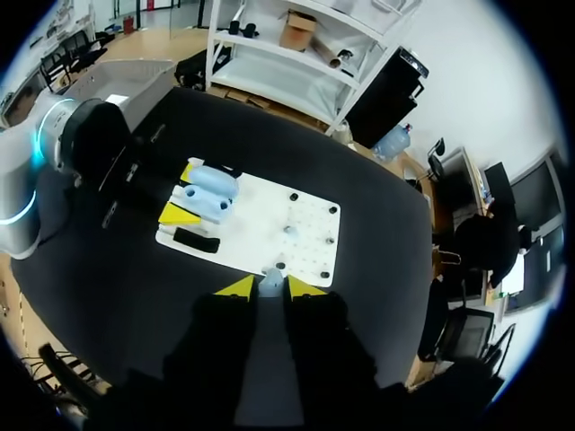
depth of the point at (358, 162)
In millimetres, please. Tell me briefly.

That's 432 millimetres.

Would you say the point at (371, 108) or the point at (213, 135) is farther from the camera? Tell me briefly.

That would be the point at (371, 108).

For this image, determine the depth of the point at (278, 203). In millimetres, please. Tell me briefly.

The camera is 323 millimetres from the point at (278, 203).

